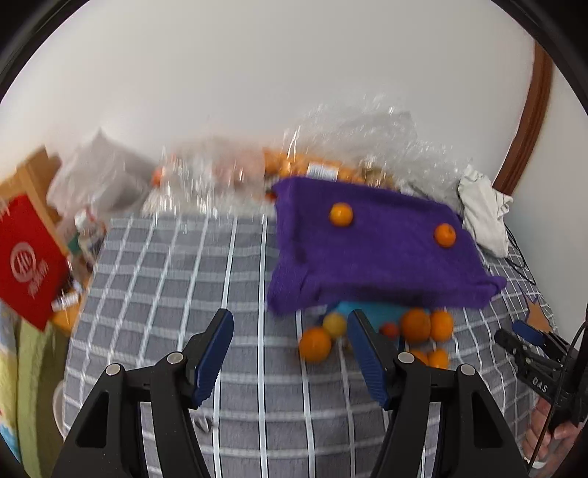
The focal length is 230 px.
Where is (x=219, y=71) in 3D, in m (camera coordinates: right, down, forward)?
(-0.140, -0.366, 0.321)

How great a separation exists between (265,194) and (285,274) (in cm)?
19.0

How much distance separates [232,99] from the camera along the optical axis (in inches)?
14.69

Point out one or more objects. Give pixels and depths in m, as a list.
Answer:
- towel (368, 243): 0.324 m

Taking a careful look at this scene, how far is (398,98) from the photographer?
366 mm

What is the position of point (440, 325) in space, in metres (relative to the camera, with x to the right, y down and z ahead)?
(0.183, 0.086, 0.222)

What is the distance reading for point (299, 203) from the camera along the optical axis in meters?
0.327

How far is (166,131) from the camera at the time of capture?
1.326 ft

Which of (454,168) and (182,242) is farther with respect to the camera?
(454,168)

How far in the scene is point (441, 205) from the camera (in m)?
0.378

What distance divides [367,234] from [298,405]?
25.9 centimetres

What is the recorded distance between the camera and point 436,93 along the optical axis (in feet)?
1.113

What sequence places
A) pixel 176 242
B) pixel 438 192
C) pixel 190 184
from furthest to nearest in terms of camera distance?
pixel 438 192 > pixel 190 184 > pixel 176 242

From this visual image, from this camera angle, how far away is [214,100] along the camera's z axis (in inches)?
14.52

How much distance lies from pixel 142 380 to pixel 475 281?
413mm

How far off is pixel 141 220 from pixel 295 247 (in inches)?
9.56

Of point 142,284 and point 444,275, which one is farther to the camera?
point 444,275

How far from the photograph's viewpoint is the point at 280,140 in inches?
15.73
